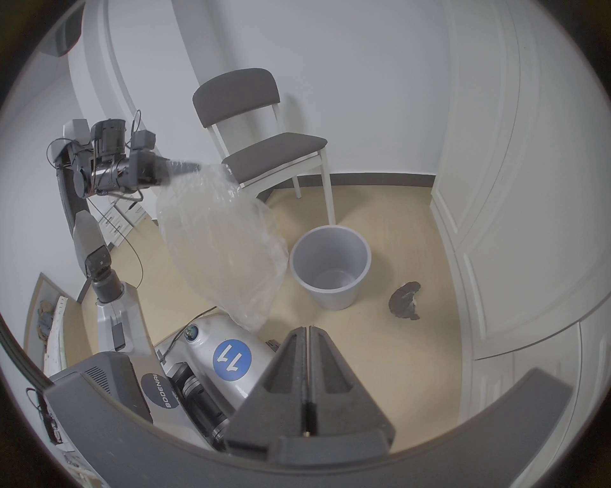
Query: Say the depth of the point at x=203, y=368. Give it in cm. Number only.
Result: 29.2
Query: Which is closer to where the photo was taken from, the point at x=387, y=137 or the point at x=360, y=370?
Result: point at x=360, y=370
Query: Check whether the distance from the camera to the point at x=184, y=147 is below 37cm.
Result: No
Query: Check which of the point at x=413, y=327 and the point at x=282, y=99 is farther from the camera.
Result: point at x=282, y=99
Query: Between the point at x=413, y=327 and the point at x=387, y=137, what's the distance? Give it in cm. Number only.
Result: 93.0
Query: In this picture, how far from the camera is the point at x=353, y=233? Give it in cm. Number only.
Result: 49.2
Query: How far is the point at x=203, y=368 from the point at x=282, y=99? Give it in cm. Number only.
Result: 118.5
